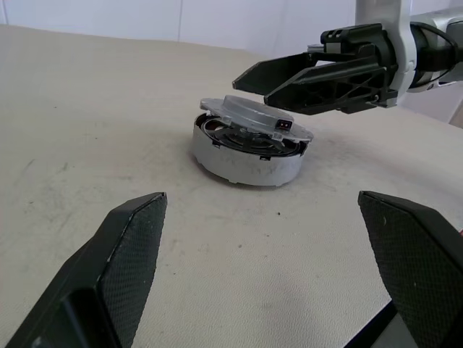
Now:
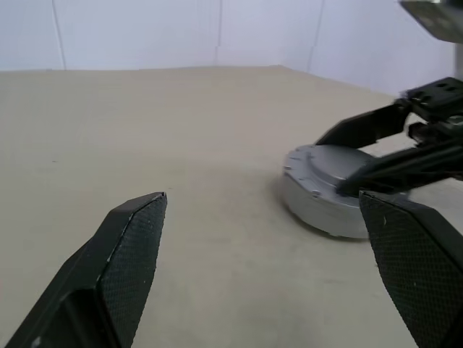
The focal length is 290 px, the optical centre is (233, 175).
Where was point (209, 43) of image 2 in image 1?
[171, 19]
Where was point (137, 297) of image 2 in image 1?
on the gripper
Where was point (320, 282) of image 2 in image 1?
[207, 218]
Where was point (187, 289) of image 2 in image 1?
[72, 214]
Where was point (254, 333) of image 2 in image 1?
hidden
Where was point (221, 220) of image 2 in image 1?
[129, 165]
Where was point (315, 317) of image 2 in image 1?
[190, 243]
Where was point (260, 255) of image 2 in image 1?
hidden
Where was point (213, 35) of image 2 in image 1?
[176, 11]
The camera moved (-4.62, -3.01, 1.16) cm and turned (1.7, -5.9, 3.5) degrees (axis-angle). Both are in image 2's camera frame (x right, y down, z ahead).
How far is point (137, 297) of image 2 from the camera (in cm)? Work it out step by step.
Same point in image 1: it moves with the camera, so can't triangulate
Depth: about 7.4 cm
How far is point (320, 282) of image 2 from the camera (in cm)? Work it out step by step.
Same point in image 1: (207, 218)
Lens distortion: small
Without the rotation = (207, 218) rotated by (-1.7, 5.9, -3.5) degrees = (240, 227)
Parallax in x = 240 - 320 = -80 px
Pixels from centre = 240 - 233 = 7 px
Depth = (focal length * move right - pixels from centre * move ahead) / parallax = (290 * (-4.62) - 7 * 1.16) / (-80) = (-1339.8 - 8.12) / (-80) = -1347.92 / (-80) = 16.8 cm
